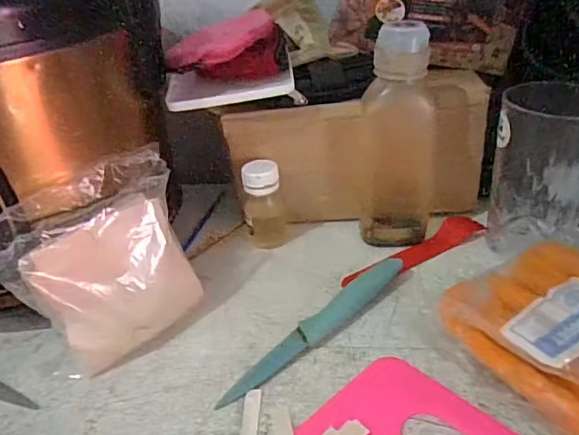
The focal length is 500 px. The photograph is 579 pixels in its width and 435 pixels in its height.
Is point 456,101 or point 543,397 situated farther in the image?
point 456,101

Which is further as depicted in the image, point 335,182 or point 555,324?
point 335,182

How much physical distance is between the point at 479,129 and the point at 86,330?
36.1 cm

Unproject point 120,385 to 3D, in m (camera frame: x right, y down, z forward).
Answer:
(-0.116, 0.115, 0.347)

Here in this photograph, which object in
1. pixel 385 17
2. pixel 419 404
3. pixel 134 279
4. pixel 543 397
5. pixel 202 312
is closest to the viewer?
pixel 543 397

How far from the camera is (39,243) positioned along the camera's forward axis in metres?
0.32

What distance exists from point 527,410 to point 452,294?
8.6cm

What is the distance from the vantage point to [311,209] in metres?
0.48

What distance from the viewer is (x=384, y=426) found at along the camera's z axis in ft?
0.99

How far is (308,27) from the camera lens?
526 millimetres

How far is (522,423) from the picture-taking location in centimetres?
30.0

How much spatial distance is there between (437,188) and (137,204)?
10.16 inches

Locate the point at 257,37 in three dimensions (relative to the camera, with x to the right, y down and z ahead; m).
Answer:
(-0.027, -0.154, 0.428)

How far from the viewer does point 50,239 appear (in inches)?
12.58

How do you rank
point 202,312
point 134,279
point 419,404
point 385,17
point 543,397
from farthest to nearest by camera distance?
point 385,17 → point 202,312 → point 134,279 → point 419,404 → point 543,397

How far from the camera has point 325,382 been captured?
33.5 cm

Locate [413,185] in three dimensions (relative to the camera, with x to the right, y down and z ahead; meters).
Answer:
(0.110, -0.029, 0.447)

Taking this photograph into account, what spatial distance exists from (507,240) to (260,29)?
276 mm

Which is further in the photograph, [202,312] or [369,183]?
[369,183]

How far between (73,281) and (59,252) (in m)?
0.02

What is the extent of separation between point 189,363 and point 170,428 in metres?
0.05

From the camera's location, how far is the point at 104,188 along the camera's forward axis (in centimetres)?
35.8

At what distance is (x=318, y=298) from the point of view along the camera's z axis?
402 mm
